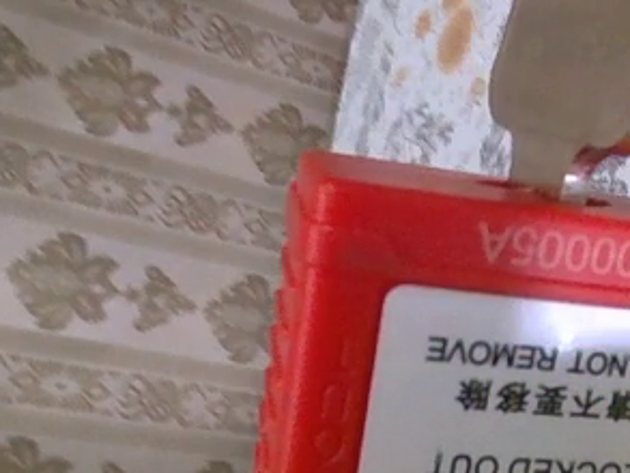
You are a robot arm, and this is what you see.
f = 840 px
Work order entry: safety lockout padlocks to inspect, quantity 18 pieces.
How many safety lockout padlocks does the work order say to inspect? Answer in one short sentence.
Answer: The work order says to inspect 18 pieces.
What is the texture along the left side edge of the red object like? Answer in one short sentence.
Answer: The left side edge has a row of raised ridges.
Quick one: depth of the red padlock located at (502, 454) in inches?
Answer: 2.4 inches
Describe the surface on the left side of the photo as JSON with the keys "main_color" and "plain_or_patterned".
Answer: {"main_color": "beige", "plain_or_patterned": "patterned"}
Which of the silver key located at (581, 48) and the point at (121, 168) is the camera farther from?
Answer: The point at (121, 168)
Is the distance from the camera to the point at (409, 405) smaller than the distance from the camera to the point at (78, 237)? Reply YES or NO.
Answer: YES
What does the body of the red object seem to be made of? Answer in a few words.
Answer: Hard plastic
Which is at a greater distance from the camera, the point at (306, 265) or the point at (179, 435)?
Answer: The point at (179, 435)
